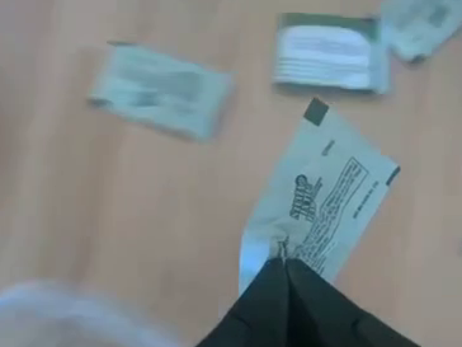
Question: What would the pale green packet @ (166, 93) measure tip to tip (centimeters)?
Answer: Roughly 6.1 centimeters at its longest.

